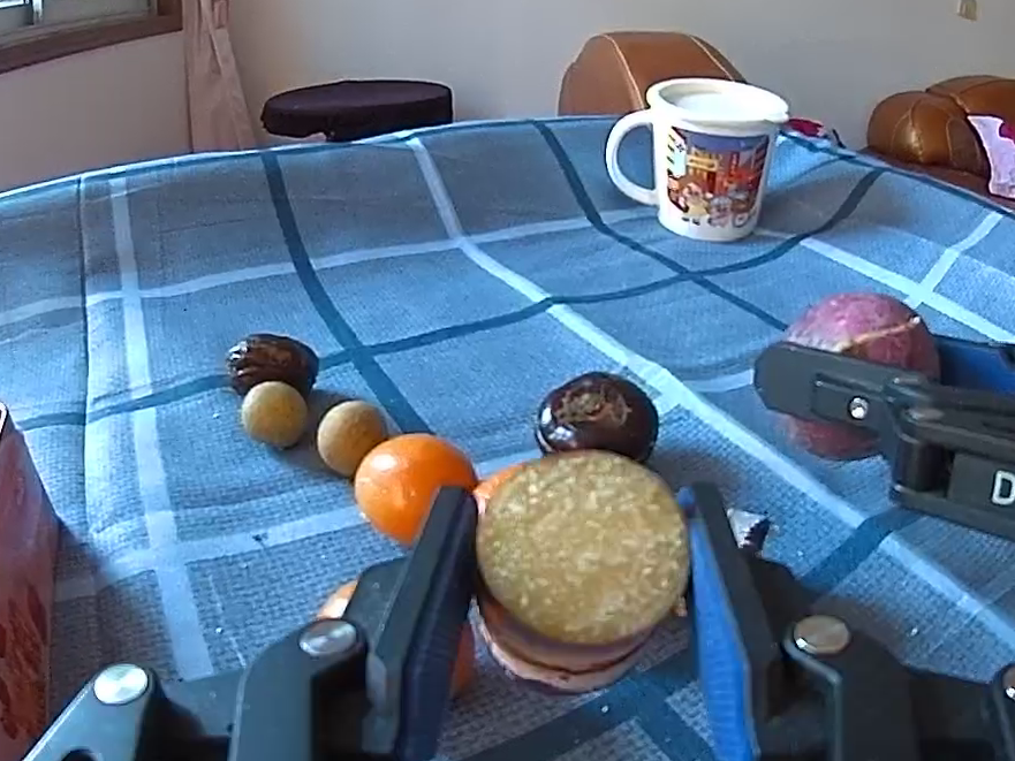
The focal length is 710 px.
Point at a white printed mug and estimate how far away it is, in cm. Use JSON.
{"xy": [713, 131], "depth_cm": 43.8}
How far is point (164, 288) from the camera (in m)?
0.347
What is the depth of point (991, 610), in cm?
18.6
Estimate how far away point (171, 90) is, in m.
1.950
